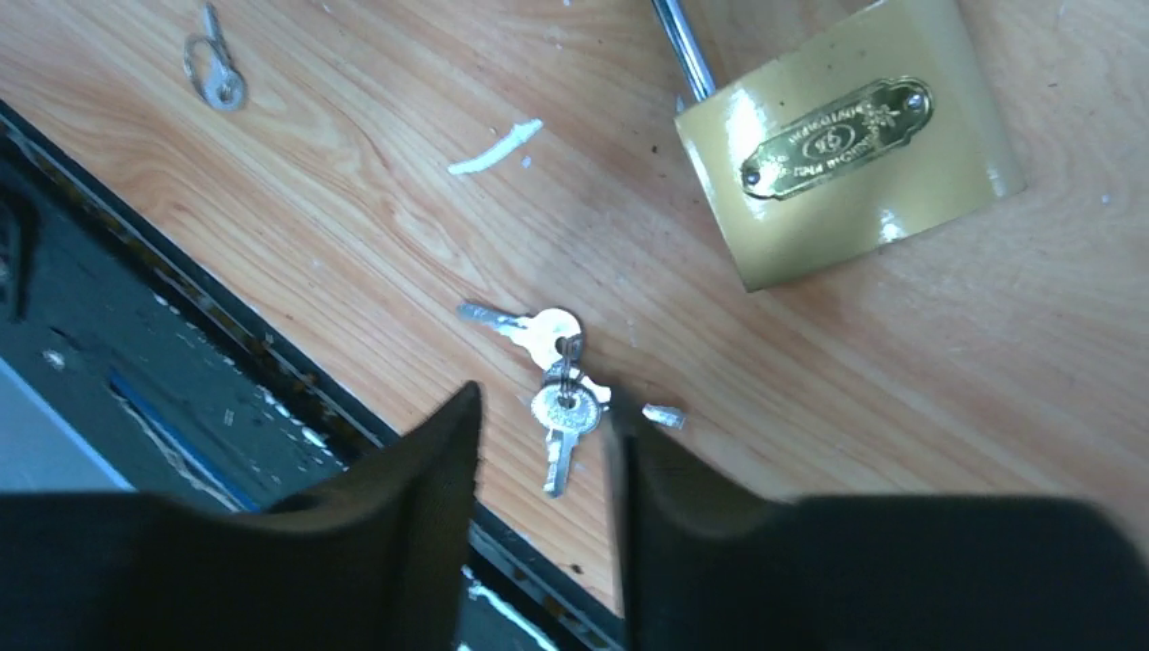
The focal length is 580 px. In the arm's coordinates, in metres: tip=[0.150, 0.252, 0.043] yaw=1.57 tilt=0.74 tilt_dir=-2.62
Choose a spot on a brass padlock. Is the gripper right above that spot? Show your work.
Brass padlock: at (847, 145)
Where the gripper would land: (587, 368)
Error right in the image ≈ 0.064 m
Error up in the image ≈ 0.061 m
Image right, in the arm's axes = (cos(yaw), sin(yaw)) = (cos(1.57), sin(1.57)) = (0.001, 1.000)
Image up, in the arm's axes = (-sin(yaw), cos(yaw)) = (-1.000, 0.001)
Move = error right × image right + error up × image up = 0.064 × (0.001, 1.000) + 0.061 × (-1.000, 0.001) = (-0.061, 0.064) m
Target = tip + move = (0.150, 0.252) + (-0.061, 0.064) = (0.089, 0.316) m
Distance to move = √((-0.061)² + 0.064²) = 0.088 m
Lined up (within 0.02 m)? 0.088 ≥ 0.02, so no
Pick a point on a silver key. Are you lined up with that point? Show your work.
Silver key: at (544, 331)
Where the gripper would land: (587, 368)
Error right in the image ≈ -0.014 m
Error up in the image ≈ 0.009 m
Image right, in the arm's axes = (cos(yaw), sin(yaw)) = (cos(1.57), sin(1.57)) = (0.001, 1.000)
Image up, in the arm's axes = (-sin(yaw), cos(yaw)) = (-1.000, 0.001)
Move = error right × image right + error up × image up = -0.014 × (0.001, 1.000) + 0.009 × (-1.000, 0.001) = (-0.009, -0.014) m
Target = tip + move = (0.150, 0.252) + (-0.009, -0.014) = (0.141, 0.238) m
Distance to move = √((-0.009)² + (-0.014)²) = 0.017 m
Lined up (within 0.02 m)? 0.017 < 0.02, so yes
